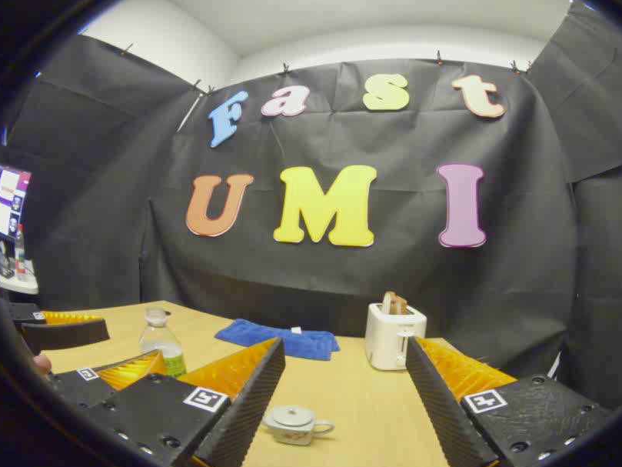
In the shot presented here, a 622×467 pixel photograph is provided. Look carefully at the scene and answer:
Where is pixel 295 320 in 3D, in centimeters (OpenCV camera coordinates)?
(-6.1, 33.7, 79.6)

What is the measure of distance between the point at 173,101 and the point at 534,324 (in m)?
2.151

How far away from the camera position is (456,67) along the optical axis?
0.802 m

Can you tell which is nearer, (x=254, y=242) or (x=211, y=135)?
(x=254, y=242)

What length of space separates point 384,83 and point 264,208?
859 millimetres

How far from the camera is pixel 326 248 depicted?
80.5 cm

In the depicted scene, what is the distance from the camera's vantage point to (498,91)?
673 mm

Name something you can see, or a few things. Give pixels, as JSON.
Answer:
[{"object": "small teapot", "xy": [294, 425]}]

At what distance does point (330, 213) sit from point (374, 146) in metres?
0.336

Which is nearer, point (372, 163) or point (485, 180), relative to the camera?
point (485, 180)

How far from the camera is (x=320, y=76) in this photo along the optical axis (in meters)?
1.039

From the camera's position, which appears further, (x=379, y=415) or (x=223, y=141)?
(x=223, y=141)

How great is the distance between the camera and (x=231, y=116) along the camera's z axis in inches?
44.65

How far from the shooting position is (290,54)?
5.940ft

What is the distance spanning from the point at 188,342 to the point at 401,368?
0.556 m

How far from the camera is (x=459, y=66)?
31.31 inches

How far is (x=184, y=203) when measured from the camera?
3.405 feet

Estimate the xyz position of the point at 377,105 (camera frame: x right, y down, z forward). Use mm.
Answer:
(265, -625, 890)
